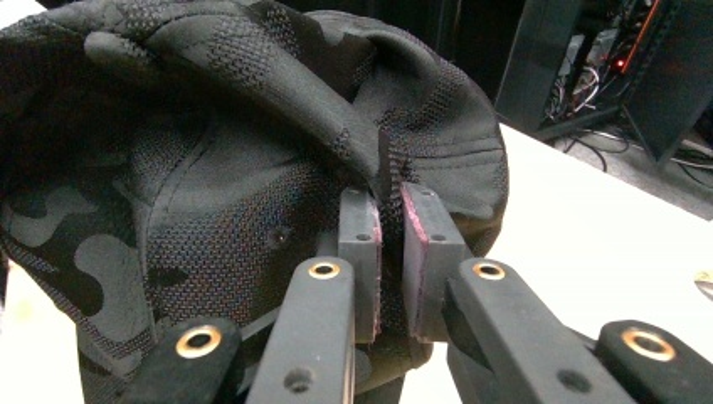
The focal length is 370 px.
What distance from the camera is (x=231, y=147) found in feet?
0.34

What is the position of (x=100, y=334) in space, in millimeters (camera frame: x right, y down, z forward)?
(-75, 39, 106)

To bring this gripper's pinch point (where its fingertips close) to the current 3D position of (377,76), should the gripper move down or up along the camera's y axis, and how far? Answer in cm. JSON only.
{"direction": "up", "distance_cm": 5.3}

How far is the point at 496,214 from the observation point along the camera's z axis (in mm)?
123

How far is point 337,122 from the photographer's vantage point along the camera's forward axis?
0.10 metres

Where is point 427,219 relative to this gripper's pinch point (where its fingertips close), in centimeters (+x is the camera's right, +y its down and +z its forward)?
(0.8, -0.2, -2.8)

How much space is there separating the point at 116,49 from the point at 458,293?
0.307 ft

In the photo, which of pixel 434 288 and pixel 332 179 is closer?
pixel 434 288

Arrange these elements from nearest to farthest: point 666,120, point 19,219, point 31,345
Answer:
point 19,219, point 31,345, point 666,120

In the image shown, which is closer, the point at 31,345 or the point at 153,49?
the point at 153,49

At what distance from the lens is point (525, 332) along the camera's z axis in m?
0.06

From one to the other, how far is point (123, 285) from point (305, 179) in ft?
0.21

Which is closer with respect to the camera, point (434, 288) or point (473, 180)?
point (434, 288)

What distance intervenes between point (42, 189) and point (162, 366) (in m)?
0.09

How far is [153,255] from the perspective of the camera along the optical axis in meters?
0.09

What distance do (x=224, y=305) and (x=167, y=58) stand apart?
0.211ft

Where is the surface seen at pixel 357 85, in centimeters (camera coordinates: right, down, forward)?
(0.1, -4.2, 13.2)

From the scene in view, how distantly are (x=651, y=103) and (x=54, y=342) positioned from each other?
2.03 m

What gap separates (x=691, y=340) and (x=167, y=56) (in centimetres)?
38.5

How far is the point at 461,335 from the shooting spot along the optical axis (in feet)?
0.23

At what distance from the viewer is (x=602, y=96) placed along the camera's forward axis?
1805mm

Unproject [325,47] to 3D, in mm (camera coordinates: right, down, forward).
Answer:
(-10, -48, 115)

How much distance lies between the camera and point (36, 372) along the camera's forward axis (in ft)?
0.89

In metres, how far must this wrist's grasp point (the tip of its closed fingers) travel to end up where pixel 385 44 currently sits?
0.06

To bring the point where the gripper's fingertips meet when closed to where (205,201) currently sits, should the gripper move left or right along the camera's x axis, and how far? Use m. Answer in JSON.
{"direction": "left", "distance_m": 0.049}

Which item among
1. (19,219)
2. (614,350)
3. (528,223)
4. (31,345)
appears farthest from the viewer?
(528,223)

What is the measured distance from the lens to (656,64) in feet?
5.21
